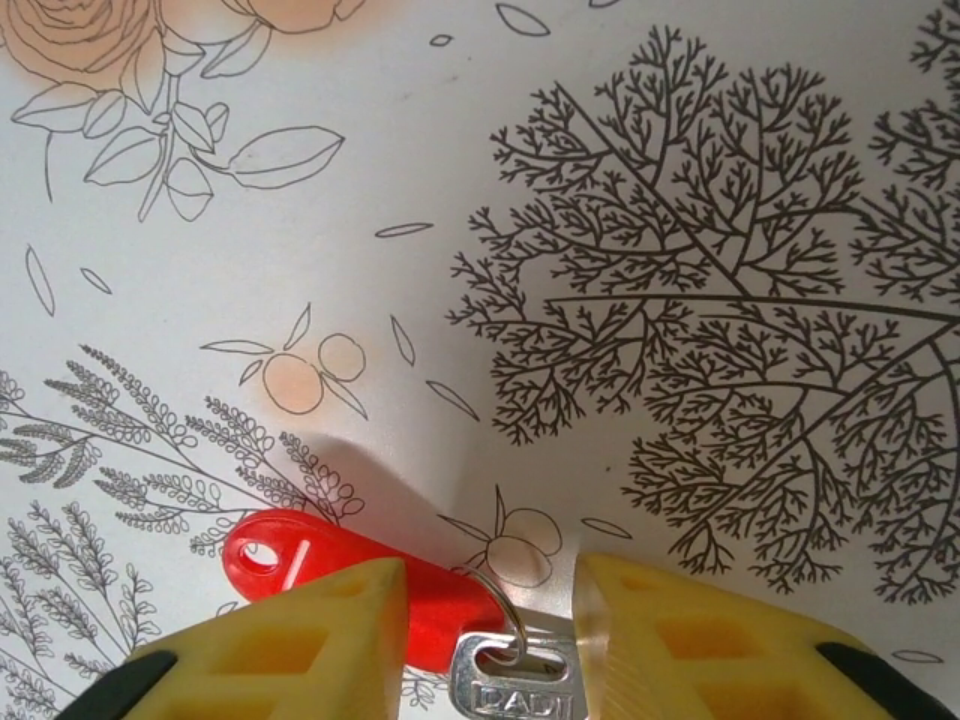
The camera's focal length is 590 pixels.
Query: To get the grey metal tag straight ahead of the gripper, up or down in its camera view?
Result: Shift down, then it points at the grey metal tag.
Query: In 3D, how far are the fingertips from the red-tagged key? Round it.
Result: Something like 1 cm.
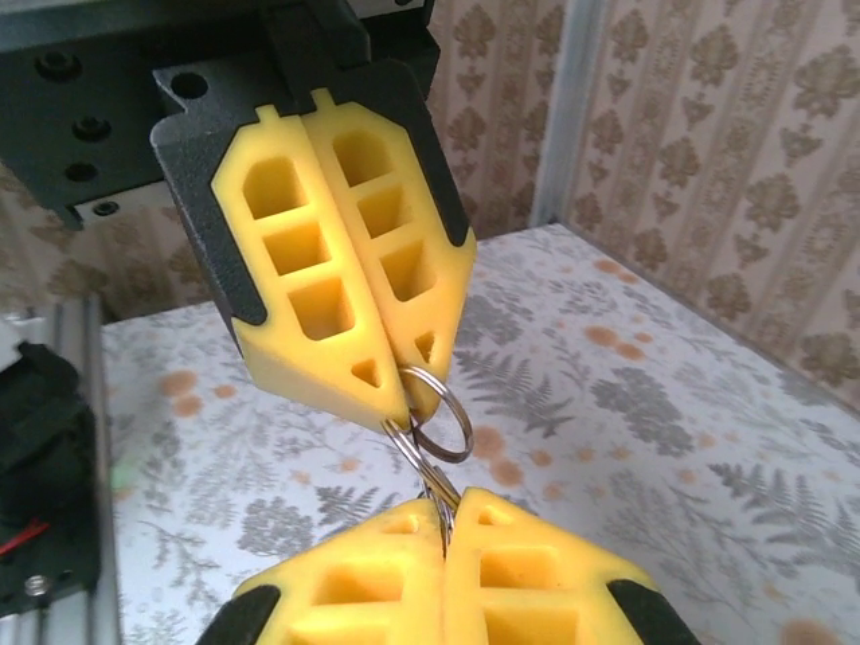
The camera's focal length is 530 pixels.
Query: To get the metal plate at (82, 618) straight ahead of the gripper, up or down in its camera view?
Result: Shift down, then it points at the metal plate at (82, 618).
